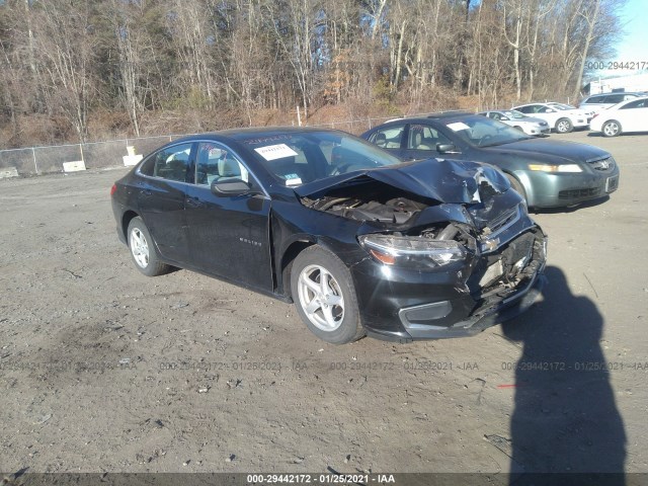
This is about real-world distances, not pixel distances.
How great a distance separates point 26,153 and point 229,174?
76.5ft

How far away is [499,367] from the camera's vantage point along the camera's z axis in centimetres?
366

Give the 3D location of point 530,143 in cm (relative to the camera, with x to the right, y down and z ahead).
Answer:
(317, -154, 817)

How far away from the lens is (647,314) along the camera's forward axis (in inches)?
168

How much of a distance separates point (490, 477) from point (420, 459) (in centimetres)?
36

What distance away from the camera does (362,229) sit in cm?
368

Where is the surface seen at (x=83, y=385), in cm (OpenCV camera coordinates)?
(-173, 102, 381)

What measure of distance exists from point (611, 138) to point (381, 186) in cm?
1968

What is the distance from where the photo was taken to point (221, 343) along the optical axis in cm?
434

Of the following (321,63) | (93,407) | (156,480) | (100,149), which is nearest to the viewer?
(156,480)

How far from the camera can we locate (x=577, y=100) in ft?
156

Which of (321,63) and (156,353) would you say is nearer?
(156,353)

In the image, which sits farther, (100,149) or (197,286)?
(100,149)

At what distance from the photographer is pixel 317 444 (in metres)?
2.98

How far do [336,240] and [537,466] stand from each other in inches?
73.1

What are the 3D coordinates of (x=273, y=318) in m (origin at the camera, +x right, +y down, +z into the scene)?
(-0.45, 0.68, 4.75)

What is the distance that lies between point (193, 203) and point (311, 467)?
2.99 m

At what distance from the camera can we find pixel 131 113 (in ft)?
130

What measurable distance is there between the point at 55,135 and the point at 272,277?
120 feet

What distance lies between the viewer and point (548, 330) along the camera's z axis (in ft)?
13.5

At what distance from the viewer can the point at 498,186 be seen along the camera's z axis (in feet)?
15.1

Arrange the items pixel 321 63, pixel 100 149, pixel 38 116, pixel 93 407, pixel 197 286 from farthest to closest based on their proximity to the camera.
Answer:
1. pixel 321 63
2. pixel 38 116
3. pixel 100 149
4. pixel 197 286
5. pixel 93 407
